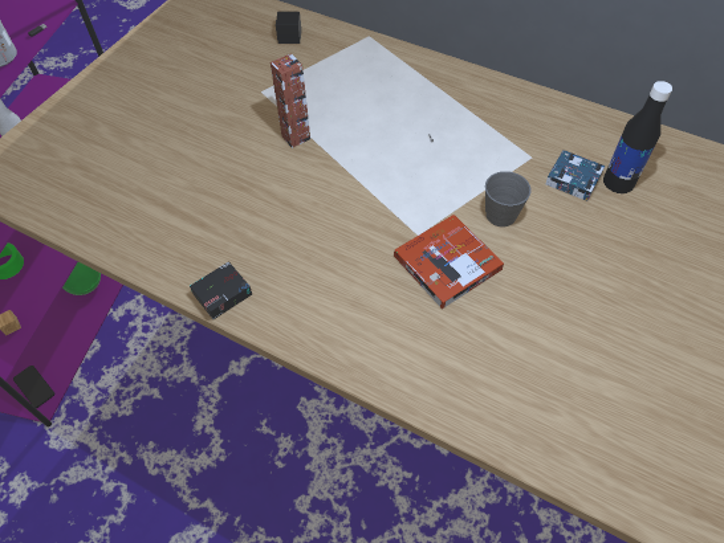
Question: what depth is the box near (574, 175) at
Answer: It's about 1.21 m away.

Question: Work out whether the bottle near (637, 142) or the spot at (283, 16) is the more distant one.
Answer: The spot at (283, 16), by depth.

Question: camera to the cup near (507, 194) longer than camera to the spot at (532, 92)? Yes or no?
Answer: no

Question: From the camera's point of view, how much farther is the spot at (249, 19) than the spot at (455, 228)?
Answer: The spot at (249, 19) sits 0.39 m further back.

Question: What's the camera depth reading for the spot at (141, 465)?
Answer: Estimated at 1.87 m.

